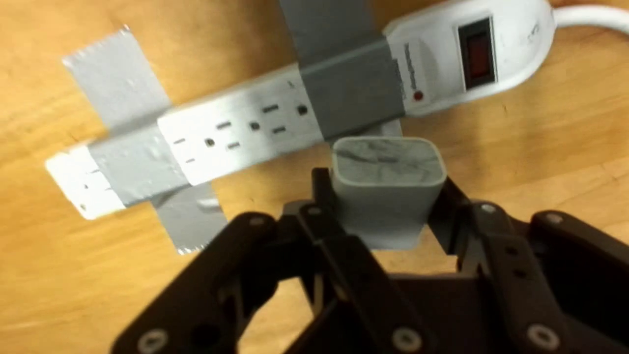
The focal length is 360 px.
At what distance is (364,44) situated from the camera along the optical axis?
178 millimetres

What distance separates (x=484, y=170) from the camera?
0.812 feet

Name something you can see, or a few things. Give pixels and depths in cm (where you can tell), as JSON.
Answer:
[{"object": "extension cord", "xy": [290, 123]}, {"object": "switch", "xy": [476, 54], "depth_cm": 17.2}, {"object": "end socket", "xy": [96, 182], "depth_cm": 22.1}, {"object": "bare sockets", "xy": [243, 129], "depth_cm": 20.4}]

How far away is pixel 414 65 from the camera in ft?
0.58

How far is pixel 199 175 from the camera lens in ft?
0.72

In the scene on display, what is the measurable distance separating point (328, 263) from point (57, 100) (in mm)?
224

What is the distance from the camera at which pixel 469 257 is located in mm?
109

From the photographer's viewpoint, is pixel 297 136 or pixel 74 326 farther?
pixel 74 326

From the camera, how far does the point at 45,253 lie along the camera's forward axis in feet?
0.92

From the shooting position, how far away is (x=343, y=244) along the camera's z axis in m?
0.10

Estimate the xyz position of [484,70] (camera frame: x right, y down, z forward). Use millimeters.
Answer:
(83, -53, 176)

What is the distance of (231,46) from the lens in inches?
8.35

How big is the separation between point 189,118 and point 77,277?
0.613 feet

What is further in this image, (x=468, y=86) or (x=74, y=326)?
(x=74, y=326)

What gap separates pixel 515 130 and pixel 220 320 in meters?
0.23

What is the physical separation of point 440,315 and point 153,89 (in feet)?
0.68

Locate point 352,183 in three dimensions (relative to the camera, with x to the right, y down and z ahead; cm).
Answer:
(1.4, 0.2, 13.6)

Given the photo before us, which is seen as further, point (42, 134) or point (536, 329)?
point (42, 134)
